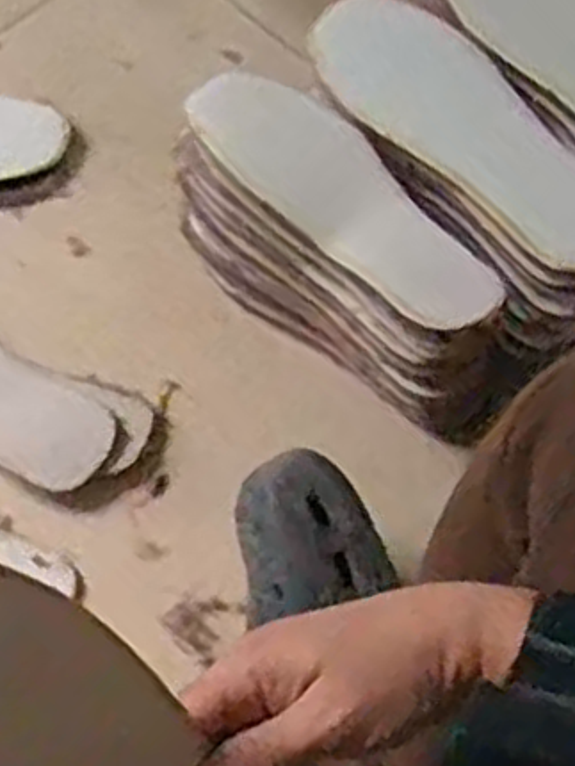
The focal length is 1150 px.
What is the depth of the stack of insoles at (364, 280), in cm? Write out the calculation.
Edge pixels: (183, 132), (507, 375)
Actual span ~ 26.2 cm
Span in pixels = sqrt((507 - 183)**2 + (375 - 132)**2) = 405 px
Distance = focal length * actual span / span in pixels = 1150 * 26.2 / 405 = 74.4 cm
